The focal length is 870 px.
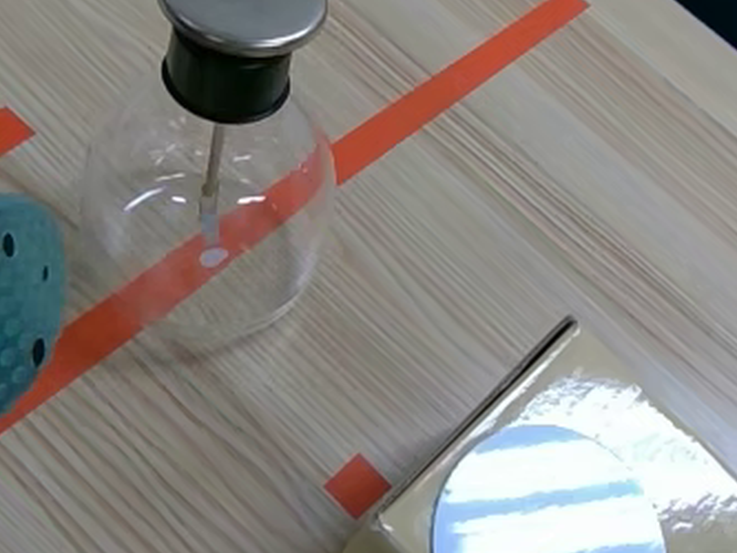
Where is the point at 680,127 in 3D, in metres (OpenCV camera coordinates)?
(0.185, -0.088, 0.489)

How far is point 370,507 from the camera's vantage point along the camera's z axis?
0.350 meters

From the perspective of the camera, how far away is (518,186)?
44.2 cm

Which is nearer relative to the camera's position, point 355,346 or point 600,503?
point 600,503

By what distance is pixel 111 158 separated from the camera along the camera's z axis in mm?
324

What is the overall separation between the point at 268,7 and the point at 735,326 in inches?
11.57

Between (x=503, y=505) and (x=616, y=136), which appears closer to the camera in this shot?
(x=503, y=505)

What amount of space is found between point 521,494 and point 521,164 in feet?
0.772

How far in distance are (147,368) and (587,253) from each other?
0.700ft

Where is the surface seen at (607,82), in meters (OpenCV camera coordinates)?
(0.142, -0.115, 0.495)

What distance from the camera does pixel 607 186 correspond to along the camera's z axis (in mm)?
453

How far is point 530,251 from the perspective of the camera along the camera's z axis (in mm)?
423

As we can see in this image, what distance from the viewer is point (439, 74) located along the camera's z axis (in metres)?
0.469

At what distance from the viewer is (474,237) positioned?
1.381 feet

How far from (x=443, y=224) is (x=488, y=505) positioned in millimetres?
196

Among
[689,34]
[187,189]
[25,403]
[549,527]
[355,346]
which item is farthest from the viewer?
[689,34]

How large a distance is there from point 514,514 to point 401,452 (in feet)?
0.387

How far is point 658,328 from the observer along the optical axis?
41.5 cm

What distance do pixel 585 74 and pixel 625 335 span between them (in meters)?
0.171

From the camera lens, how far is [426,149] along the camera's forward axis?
0.441 metres

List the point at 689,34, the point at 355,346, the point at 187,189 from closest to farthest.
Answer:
the point at 187,189 → the point at 355,346 → the point at 689,34

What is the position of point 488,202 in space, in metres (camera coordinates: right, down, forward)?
(0.061, -0.037, 0.433)

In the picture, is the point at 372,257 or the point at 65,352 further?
the point at 372,257
